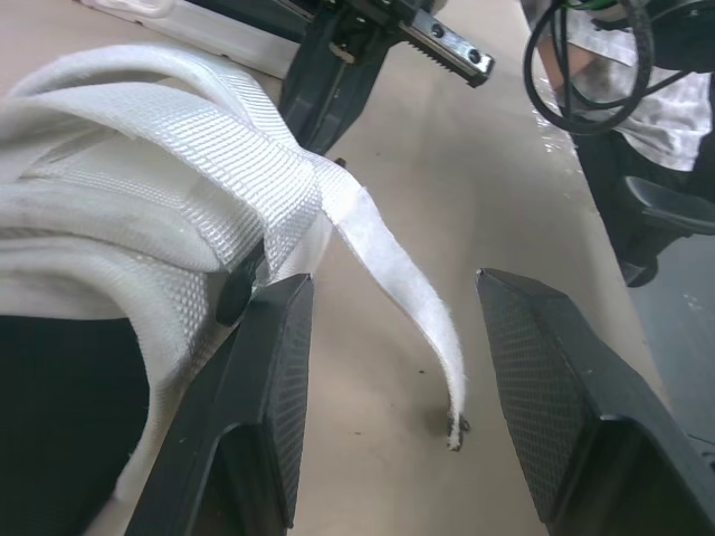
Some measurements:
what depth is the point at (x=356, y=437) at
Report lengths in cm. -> 14.8 cm.
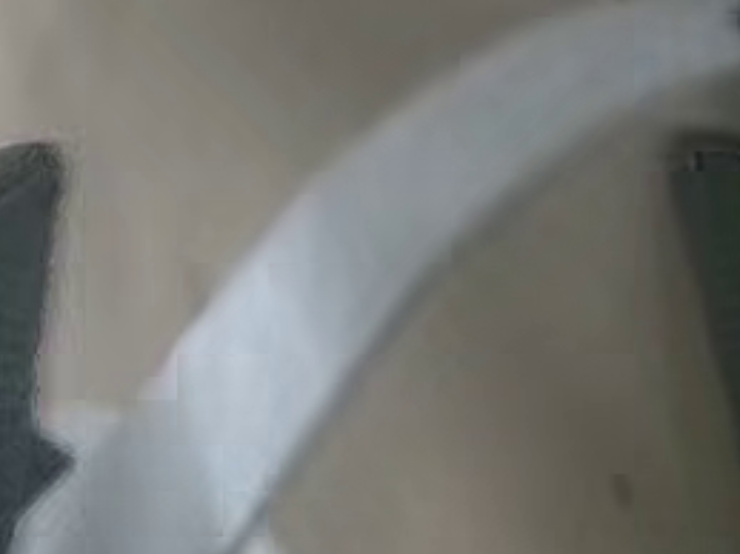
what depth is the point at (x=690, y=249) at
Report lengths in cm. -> 10.1 cm.
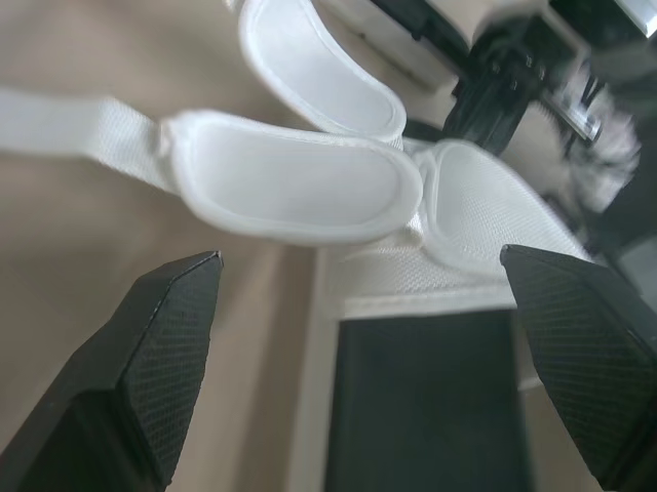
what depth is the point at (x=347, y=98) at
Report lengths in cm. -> 16.6 cm.
